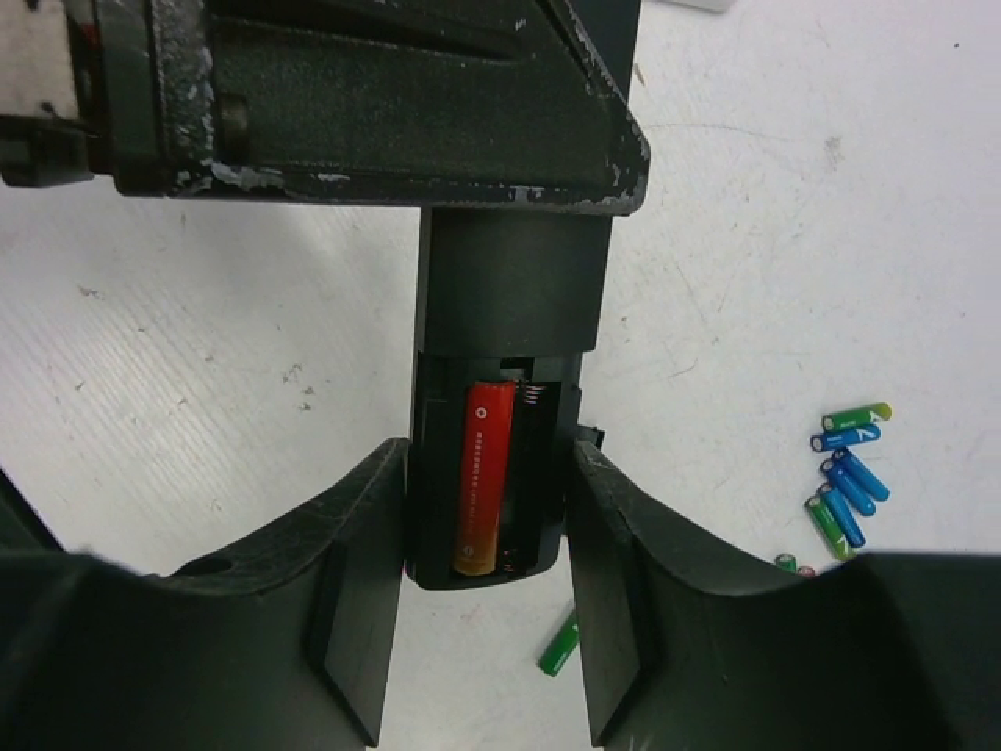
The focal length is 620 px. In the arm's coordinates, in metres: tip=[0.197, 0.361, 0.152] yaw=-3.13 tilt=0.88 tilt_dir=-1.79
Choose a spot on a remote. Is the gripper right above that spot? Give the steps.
Remote: pixel (509, 290)
Going straight down, the gripper lands at: (485, 450)
Offset right in the image ≈ -0.005 m (measured parallel to the ground, though from here the point appears right of the landing spot)
Offset up in the image ≈ 0.034 m
Image right, in the arm's axes = (cos(yaw), sin(yaw)) = (cos(-3.13), sin(-3.13)) = (-1.000, -0.012)
Image up, in the arm's axes = (-sin(yaw), cos(yaw)) = (0.012, -1.000)
Move = offset right × image right + offset up × image up = -0.005 × (-1.000, -0.012) + 0.034 × (0.012, -1.000) = (0.005, -0.034) m
Target = tip + move = (0.197, 0.361) + (0.005, -0.034) = (0.202, 0.327) m
Distance to move = √(0.005² + (-0.034)²) = 0.034 m
Lined up (within 0.02 m)? 0.034 ≥ 0.02, so no
